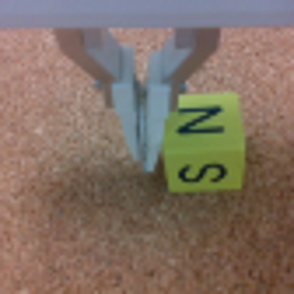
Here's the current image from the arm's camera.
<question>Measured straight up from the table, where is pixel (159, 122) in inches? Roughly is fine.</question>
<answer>2 inches</answer>
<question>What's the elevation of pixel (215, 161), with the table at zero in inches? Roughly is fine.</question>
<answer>1 inch</answer>
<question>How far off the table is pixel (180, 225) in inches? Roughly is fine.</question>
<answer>0 inches</answer>
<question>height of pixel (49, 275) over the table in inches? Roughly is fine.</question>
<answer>0 inches</answer>
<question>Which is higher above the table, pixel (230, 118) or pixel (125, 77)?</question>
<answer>pixel (125, 77)</answer>
